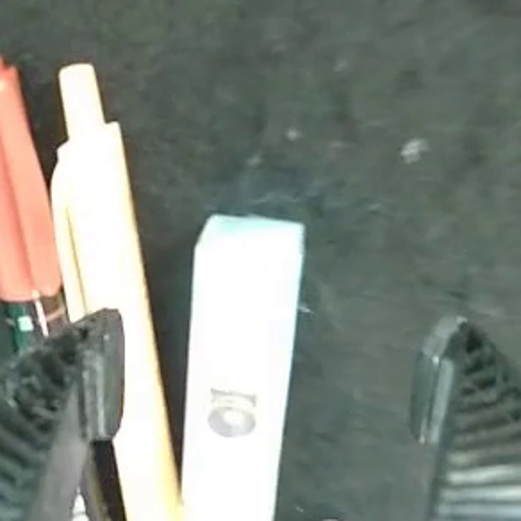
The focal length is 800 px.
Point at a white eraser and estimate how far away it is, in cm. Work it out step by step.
Location: (239, 384)
Edges: (188, 377), (288, 388)
Span in the image = √((288 − 188)² + (388 − 377)²) = 101 px
True span ≈ 1.8 cm
Distance from the camera = focal length × true span / span in the image = 800 × 1.8 / 101 = 14.3 cm
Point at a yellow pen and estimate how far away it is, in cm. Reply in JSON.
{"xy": [115, 277], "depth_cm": 14.1}
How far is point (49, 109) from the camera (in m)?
0.147
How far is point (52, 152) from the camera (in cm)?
14.9
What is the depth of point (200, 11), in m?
0.139
